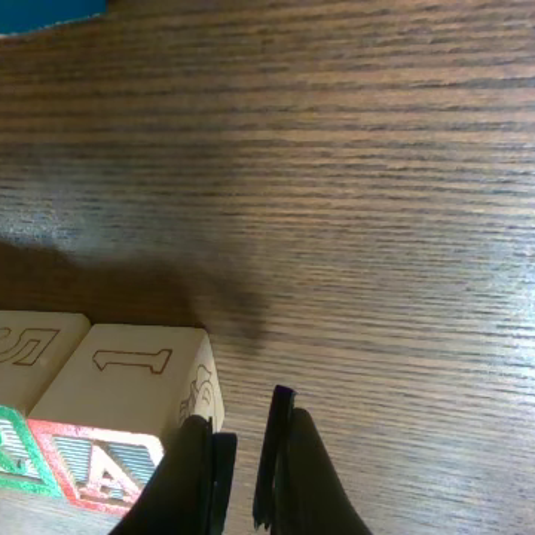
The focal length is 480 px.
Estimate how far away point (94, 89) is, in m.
0.088
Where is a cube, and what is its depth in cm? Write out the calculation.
Pixel: (134, 384)
Opposite edges: (52, 470), (205, 334)
Apparent size = sqrt((205 - 52)**2 + (470 - 334)**2) = 205 px
True size ~ 4.3 cm
Depth = focal length * true size / apparent size = 480 * 4.3 / 205 = 10.1 cm
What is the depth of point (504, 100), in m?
0.072
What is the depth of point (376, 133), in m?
0.079
